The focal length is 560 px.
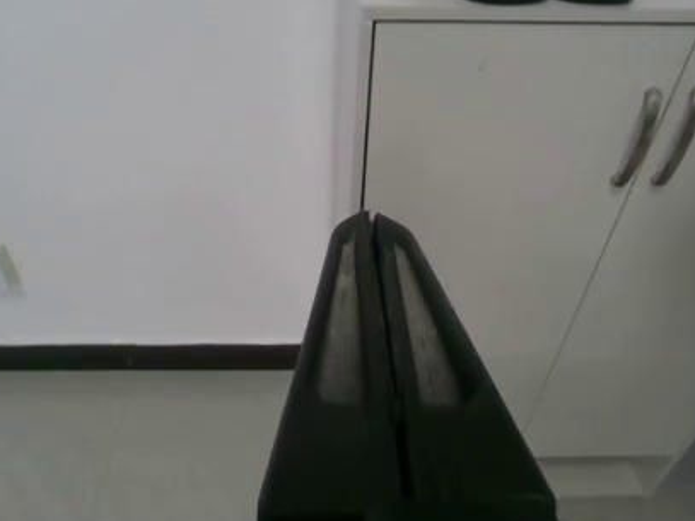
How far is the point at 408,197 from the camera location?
16.74 inches

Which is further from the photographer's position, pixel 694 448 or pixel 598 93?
pixel 694 448

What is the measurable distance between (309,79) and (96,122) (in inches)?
10.11

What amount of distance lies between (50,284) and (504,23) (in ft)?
2.401

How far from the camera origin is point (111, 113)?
632 millimetres

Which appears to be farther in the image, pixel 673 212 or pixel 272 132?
pixel 272 132

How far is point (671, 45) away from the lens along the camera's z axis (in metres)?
0.364

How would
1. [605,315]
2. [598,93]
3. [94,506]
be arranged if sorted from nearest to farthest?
[598,93] < [605,315] < [94,506]

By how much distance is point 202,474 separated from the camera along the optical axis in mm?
819

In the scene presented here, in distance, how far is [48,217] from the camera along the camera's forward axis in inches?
28.39

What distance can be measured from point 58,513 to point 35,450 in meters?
0.112

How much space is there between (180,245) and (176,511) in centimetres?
38.2

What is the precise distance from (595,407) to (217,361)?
57.7 centimetres

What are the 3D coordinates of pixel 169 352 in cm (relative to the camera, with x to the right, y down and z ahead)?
(-29.6, 15.2, 90.6)

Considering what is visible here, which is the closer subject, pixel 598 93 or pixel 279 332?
pixel 598 93

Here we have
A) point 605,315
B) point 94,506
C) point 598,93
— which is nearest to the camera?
point 598,93

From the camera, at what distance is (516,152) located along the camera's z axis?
1.338 ft

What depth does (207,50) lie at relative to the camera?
59.5cm

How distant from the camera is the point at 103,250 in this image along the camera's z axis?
2.508 ft

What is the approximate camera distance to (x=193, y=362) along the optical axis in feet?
3.043

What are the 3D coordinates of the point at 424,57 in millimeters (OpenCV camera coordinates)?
(48, -128, 350)

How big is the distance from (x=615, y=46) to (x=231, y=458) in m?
0.737

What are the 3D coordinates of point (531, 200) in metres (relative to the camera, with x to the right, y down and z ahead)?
(0.144, -0.047, 0.441)
